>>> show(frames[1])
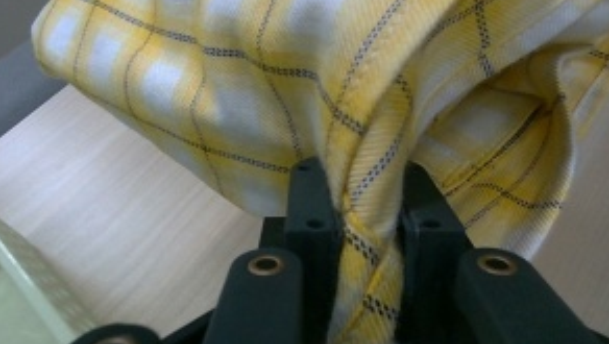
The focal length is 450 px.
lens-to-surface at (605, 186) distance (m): 0.213
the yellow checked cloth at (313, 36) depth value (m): 0.084
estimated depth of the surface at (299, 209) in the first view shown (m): 0.083
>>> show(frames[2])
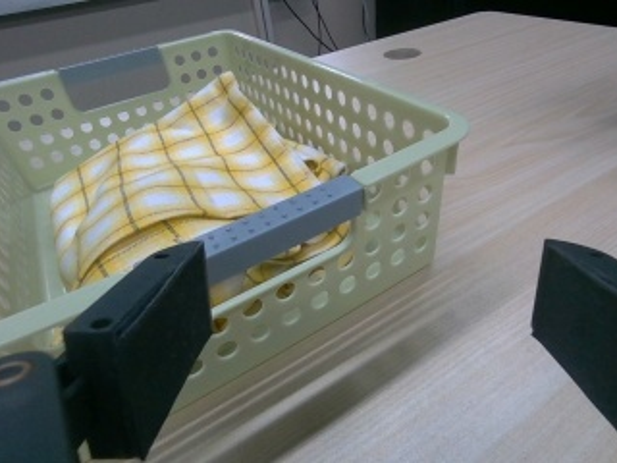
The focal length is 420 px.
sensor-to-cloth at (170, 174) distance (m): 0.227
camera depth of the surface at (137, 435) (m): 0.069
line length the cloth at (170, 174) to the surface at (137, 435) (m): 0.176
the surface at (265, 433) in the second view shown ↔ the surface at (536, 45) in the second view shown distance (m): 0.554
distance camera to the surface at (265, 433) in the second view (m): 0.166
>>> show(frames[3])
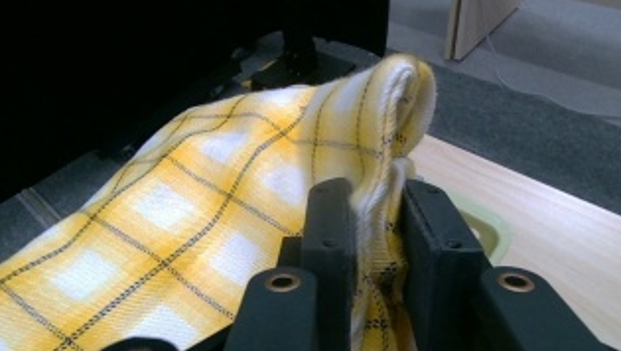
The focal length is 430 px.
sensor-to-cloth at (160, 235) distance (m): 0.129
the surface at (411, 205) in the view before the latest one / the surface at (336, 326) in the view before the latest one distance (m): 0.068
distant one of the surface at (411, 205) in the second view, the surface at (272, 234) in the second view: surface at (411, 205) in the second view
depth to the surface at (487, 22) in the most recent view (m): 1.778
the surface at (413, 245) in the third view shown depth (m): 0.084
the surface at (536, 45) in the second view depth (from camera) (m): 0.505
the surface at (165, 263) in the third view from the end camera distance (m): 0.261
